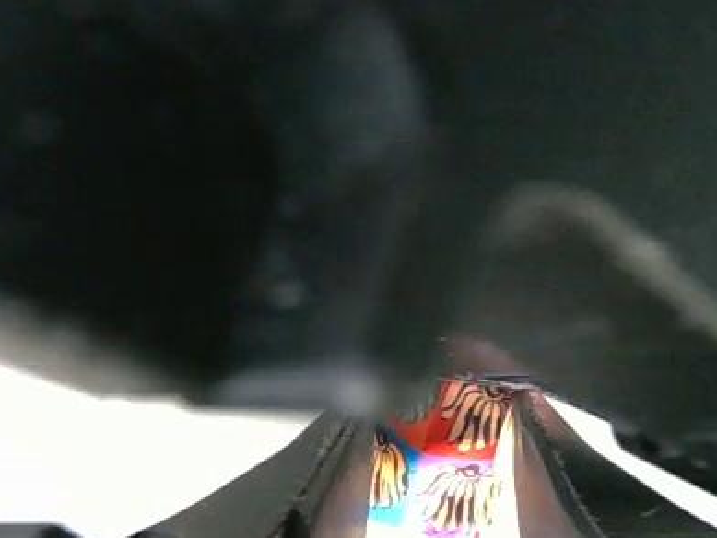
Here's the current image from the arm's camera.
When the surface at [539, 472] and the surface at [47, 468] are compared by distance to the camera, the closer is the surface at [539, 472].
The depth of the surface at [166, 478] is 7.9 inches.
The distance from the surface at [316, 461] to the surface at [166, 478] is 4.7 inches.
Judging by eye, the surface at [205, 474] is 7.7 inches from the camera.
Relative to the camera, the surface at [316, 461] sits at a depth of 3.8 inches.
Ranking the surface at [26, 415] and the surface at [373, 437] by depth, the farther comes out as the surface at [26, 415].
The surface at [539, 472] and the surface at [205, 474] sit about 5.0 inches from each other.
